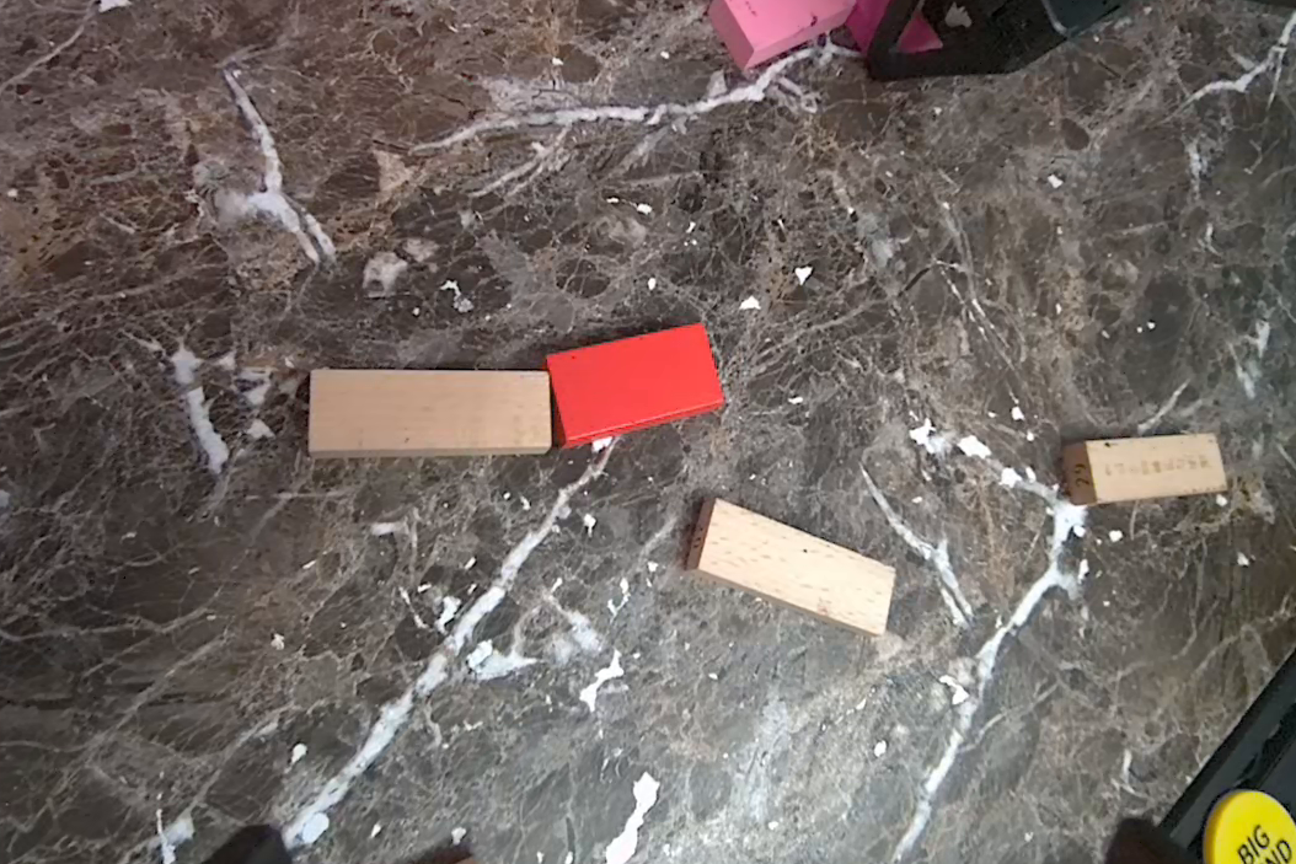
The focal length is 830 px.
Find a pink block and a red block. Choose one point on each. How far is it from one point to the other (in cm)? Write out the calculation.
Pink block: pixel (796, 1), depth ≈ 35.3 cm
Red block: pixel (640, 380), depth ≈ 29.3 cm
Offset across the image ≈ 16.5 cm
Depth offset = 35.3 - 29.3 = 6.0 cm
Straight-line distance = sqrt(offset across the image^2 + depth offset^2) = sqrt(16.5^2 + 6.0^2) = 17.6 cm
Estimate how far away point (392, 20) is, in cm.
30.9
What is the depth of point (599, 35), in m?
0.336
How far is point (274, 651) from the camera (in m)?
0.252
